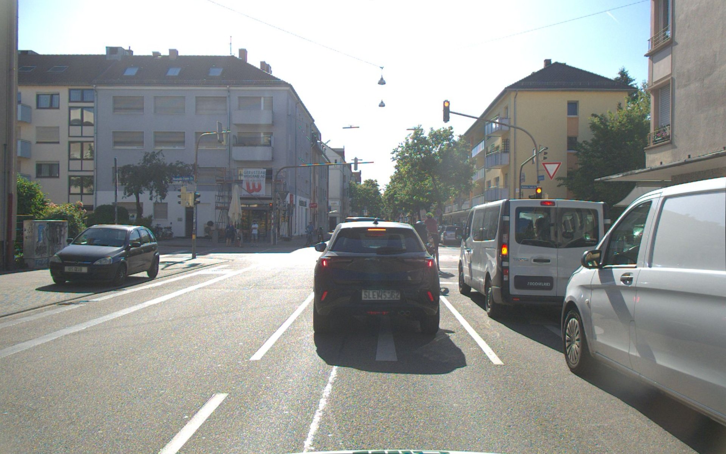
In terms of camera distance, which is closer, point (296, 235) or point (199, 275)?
point (199, 275)

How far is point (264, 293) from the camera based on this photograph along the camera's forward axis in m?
13.7

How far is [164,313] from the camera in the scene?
10.5 m

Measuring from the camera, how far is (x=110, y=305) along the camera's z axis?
11569 mm

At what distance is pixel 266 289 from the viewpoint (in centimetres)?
1433

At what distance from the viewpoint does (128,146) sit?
51.1 meters

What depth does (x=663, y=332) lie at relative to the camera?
470 cm

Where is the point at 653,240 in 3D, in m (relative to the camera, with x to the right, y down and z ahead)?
(2.38, 0.14, 5.12)

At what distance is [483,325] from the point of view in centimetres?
943

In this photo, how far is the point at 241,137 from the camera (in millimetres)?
50948

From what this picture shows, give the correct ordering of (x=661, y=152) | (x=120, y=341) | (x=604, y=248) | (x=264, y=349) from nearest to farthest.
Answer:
1. (x=604, y=248)
2. (x=264, y=349)
3. (x=120, y=341)
4. (x=661, y=152)

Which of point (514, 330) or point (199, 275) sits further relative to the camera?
point (199, 275)

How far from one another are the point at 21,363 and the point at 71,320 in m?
3.27

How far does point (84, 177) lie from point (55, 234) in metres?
34.3

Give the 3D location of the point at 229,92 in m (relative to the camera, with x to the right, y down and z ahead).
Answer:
(-11.55, -10.36, 50.67)

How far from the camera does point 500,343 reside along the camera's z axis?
803 cm

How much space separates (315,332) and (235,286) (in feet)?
23.9

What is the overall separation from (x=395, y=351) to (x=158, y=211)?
4724cm

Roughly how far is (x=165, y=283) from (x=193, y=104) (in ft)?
124

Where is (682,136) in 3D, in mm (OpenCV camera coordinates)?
(8632, -2271, 16796)

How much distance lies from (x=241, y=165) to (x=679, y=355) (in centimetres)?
4831

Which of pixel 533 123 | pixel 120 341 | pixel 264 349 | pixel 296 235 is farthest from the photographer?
pixel 296 235
